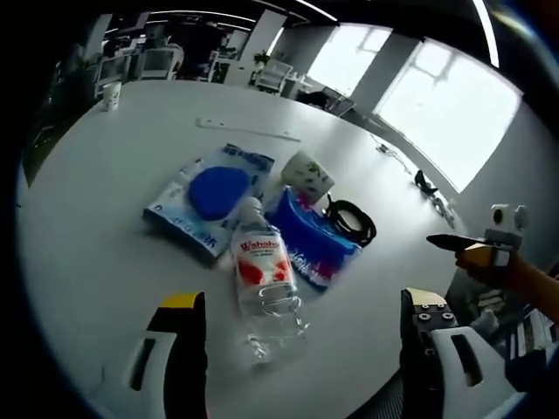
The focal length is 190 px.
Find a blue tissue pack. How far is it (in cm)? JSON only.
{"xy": [195, 209], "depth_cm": 21.0}
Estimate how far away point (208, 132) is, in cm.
35.4
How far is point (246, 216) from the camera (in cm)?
20.8
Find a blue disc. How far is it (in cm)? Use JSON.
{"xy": [218, 188], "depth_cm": 24.4}
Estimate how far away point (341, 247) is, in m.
0.228
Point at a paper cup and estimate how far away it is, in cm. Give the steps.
Pixel: (303, 174)
Edges: (288, 162), (325, 192)
Span in the image = sqrt((325 - 288)**2 + (192 - 162)**2) = 48 px
Real span ~ 8.1 cm
Distance = focal length * real span / span in the image = 190 * 8.1 / 48 = 32.1 cm
